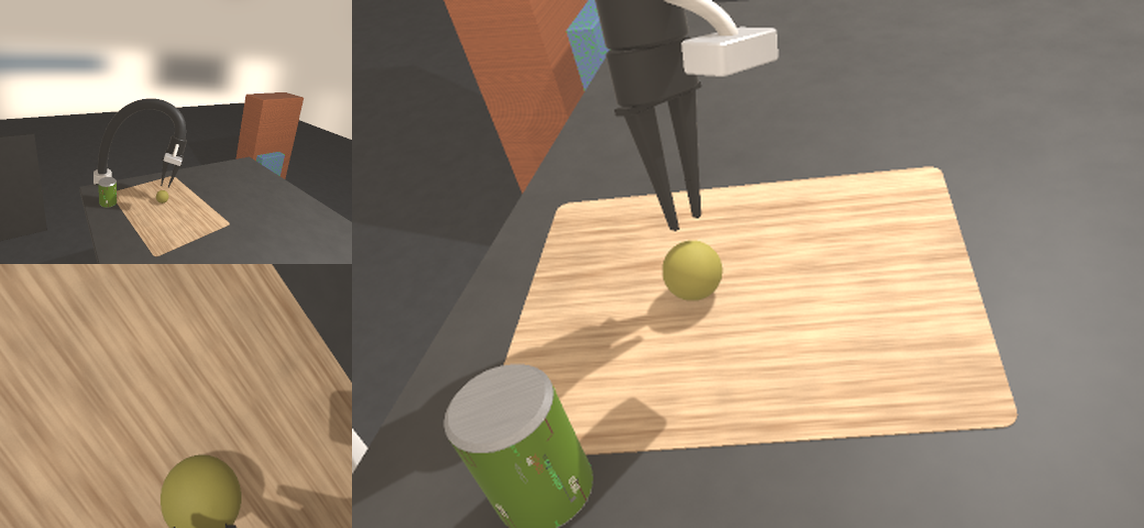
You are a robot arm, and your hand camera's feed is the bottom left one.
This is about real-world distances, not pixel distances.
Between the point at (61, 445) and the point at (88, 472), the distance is 2.8cm.
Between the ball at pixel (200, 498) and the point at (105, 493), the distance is 8.3cm.
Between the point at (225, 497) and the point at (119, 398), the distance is 11.1cm.
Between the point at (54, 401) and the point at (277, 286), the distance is 21.5cm.
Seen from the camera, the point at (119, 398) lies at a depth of 22.6cm.
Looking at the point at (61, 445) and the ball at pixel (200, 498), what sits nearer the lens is the ball at pixel (200, 498).
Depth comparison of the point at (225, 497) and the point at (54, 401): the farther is the point at (54, 401).
